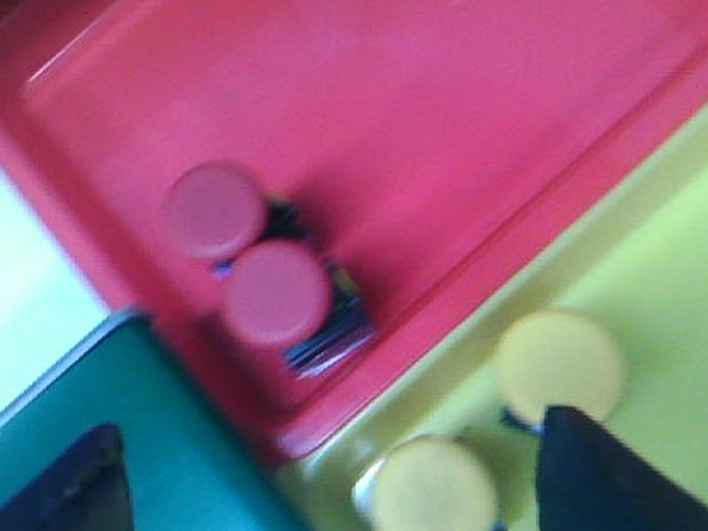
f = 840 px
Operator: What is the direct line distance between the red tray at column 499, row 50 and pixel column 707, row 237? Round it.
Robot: 12 centimeters
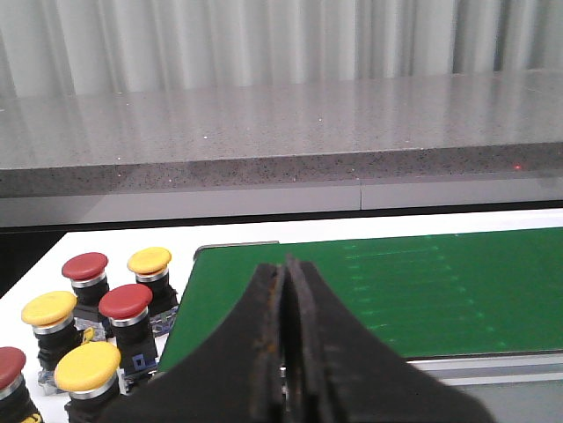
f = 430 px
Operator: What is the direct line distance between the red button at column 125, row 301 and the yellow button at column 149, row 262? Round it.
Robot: 6 centimeters
